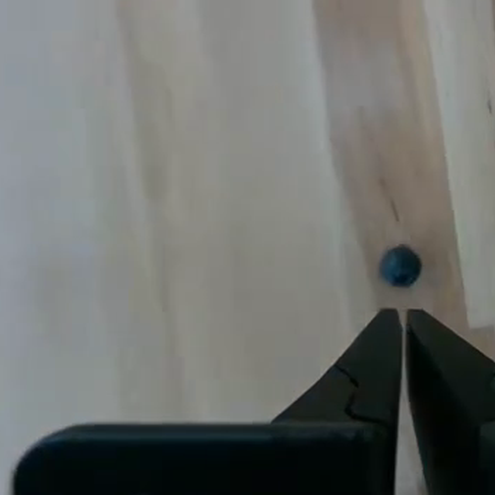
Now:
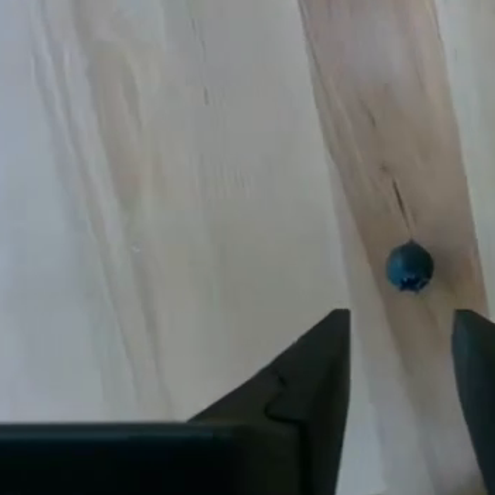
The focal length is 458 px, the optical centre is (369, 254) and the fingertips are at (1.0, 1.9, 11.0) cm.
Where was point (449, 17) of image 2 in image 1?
[441, 62]
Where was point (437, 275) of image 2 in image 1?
[424, 274]
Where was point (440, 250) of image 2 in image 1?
[427, 253]
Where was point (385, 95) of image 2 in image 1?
[386, 122]
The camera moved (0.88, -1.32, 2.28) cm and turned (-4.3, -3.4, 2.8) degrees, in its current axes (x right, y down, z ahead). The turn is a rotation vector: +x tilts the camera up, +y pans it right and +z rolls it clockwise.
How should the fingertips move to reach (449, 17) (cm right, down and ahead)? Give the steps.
In image 1: (441, 62)
Lens distortion: small, but the parallax is too slight for a reliable depth
Estimated depth ≈ 14.7 cm
Right of the camera = (x - centre x) · depth / focal length = (449 - 369) · 14.7 / 458 = 2.6 cm
Down from the camera = (y - centre y) · depth / focal length = (17 - 254) · 14.7 / 458 = -7.6 cm
Offset = (right, down, depth) - fingertips = (2.6, -7.6, 14.7) - (1.0, 1.9, 11.0) = (1.6, -9.5, 3.7) cm
Between the fingers? no
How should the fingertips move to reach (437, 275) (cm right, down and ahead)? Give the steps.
In image 1: (424, 274)
Lens distortion: small
With the camera's turn undone = (424, 274) rotated by (4.3, 3.4, -2.8) degrees = (452, 236)
Parallax in y = 236 - 275 = -39 px
Pixels from centre = 236 - 254 = -18 px
Depth = (focal length · move down - pixels from centre · move ahead) / parallax = (458 · (-1.32) - (-18) · 2.28) / (-39) = (-604.56 - (-41.04)) / (-39) = -563.52 / (-39) = 14.4 cm
Right of the camera = (x - centre x) · depth / focal length = (437 - 369) · 14.4 / 458 = 2.1 cm
Down from the camera = (y - centre y) · depth / focal length = (275 - 254) · 14.4 / 458 = 0.7 cm
Offset = (right, down, depth) - fingertips = (2.1, 0.7, 14.4) - (1.0, 1.9, 11.0) = (1.1, -1.2, 3.4) cm
Between the fingers? no
